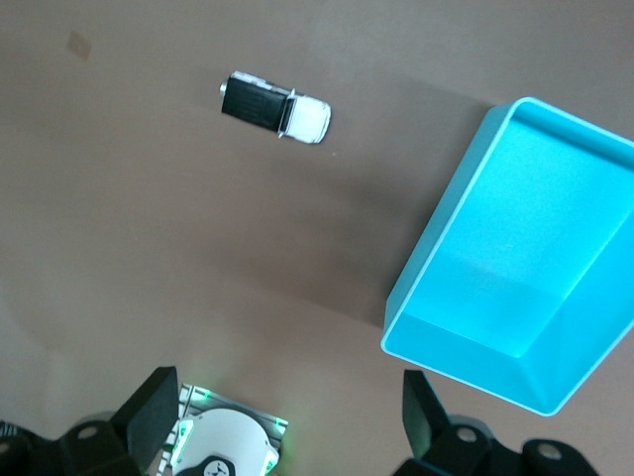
Operator: Camera-to-pixel column 147, row 213 range?
[a] 55.8 cm
[b] 28.2 cm
Robot: a
Operator: which is nearer, the toy seen at column 274, row 108 or pixel column 267, row 307
[a] pixel column 267, row 307
[b] the toy seen at column 274, row 108
Robot: b
Operator: Find the distance between the toy seen at column 274, row 108 and pixel column 604, row 303.
[a] 46.2 cm
[b] 27.7 cm
Robot: a
